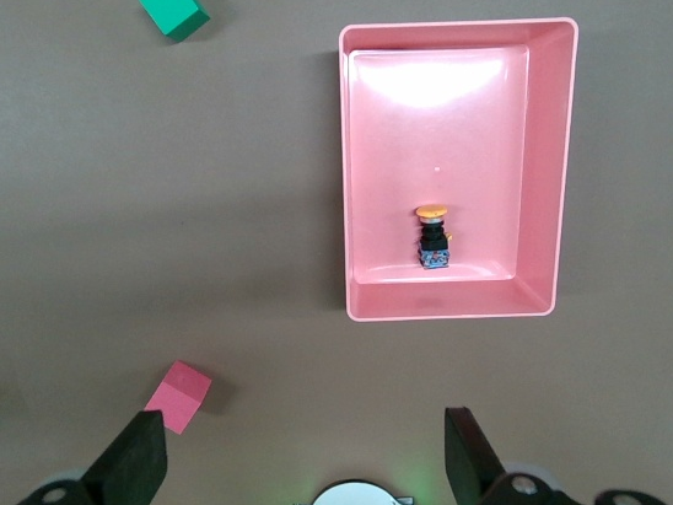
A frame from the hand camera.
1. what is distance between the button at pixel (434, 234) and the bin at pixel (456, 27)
9.4 in.
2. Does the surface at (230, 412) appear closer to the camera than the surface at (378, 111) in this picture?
No.
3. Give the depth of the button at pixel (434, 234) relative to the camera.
23.6 in.
